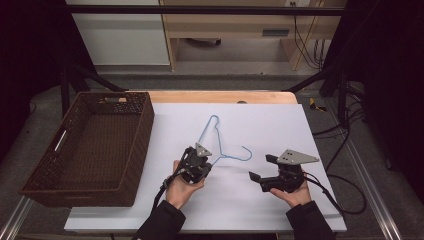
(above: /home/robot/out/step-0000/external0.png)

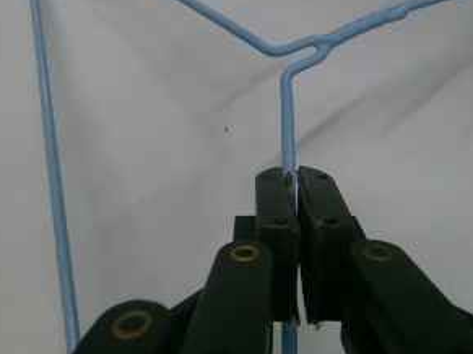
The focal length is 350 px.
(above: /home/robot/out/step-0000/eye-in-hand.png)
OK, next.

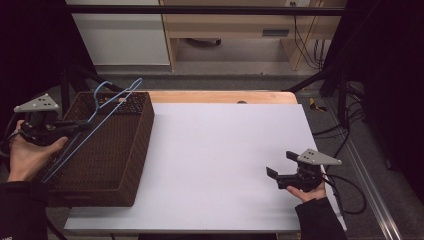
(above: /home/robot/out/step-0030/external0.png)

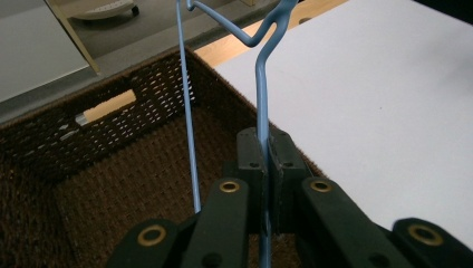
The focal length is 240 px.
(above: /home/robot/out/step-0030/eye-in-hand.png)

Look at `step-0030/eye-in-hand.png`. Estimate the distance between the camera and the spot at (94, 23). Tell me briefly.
Around 163.6 cm.
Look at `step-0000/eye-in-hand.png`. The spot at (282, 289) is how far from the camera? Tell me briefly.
Roughly 7.5 cm.
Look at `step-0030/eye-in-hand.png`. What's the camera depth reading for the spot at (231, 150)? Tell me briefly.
That's 37.3 cm.
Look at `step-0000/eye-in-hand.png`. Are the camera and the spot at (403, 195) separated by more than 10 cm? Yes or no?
Yes
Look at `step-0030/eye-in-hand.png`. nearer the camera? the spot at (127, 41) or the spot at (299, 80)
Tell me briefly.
The spot at (299, 80) is closer to the camera.
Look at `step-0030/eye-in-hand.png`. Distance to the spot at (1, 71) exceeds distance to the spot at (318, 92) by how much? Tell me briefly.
63.4 cm farther.
